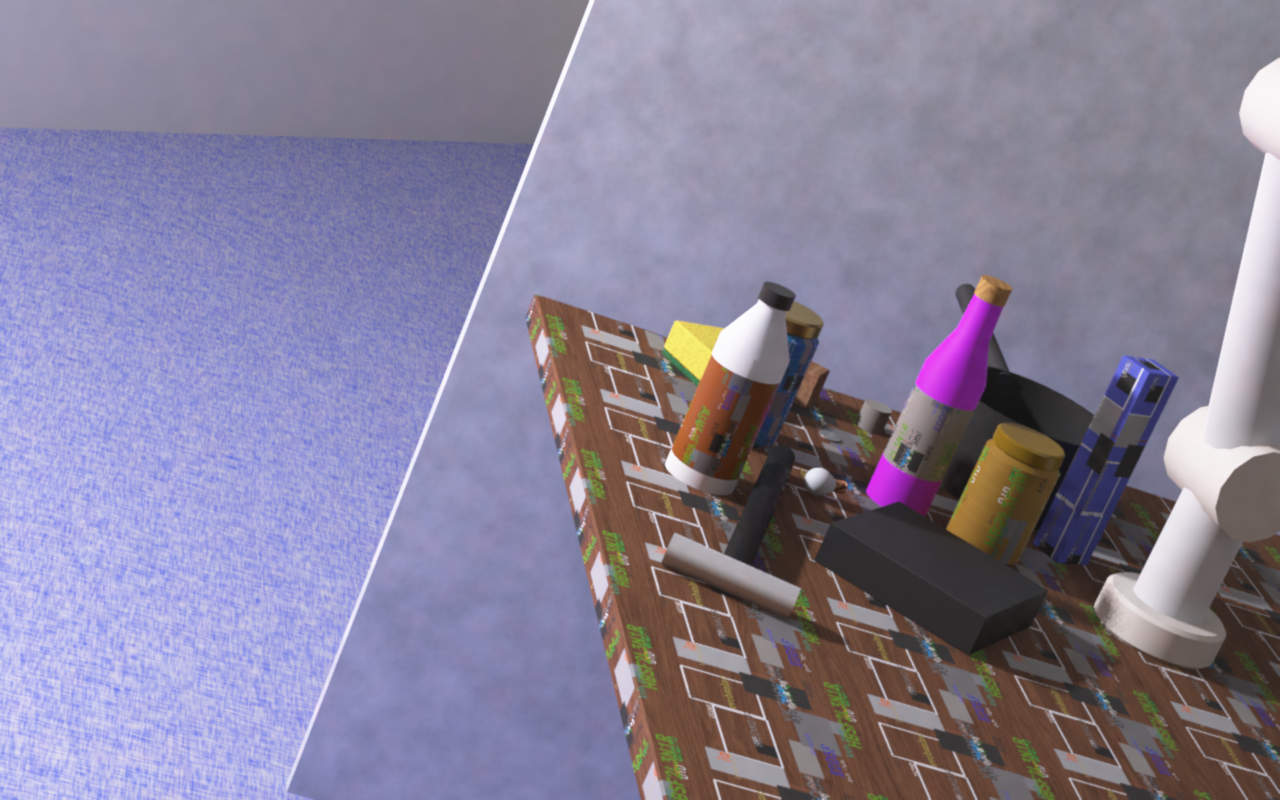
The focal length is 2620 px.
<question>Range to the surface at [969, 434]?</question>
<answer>8.2 feet</answer>
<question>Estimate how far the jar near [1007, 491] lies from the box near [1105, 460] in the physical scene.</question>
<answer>0.4 feet</answer>
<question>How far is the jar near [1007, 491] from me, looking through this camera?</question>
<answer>7.7 feet</answer>
